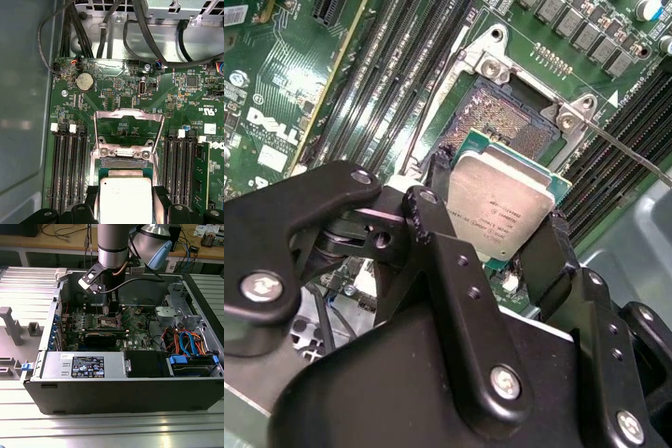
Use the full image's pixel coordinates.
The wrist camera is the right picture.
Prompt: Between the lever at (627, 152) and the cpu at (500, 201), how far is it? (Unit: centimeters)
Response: 8.7

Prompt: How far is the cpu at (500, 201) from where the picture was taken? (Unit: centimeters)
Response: 14.3

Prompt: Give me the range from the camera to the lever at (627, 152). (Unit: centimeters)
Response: 18.4

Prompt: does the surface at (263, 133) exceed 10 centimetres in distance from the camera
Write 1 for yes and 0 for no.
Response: 1

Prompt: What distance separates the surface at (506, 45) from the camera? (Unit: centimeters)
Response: 16.7

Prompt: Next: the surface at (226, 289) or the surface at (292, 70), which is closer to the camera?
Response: surface at (226, 289)

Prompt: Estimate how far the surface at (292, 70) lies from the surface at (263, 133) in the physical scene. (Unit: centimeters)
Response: 3.8

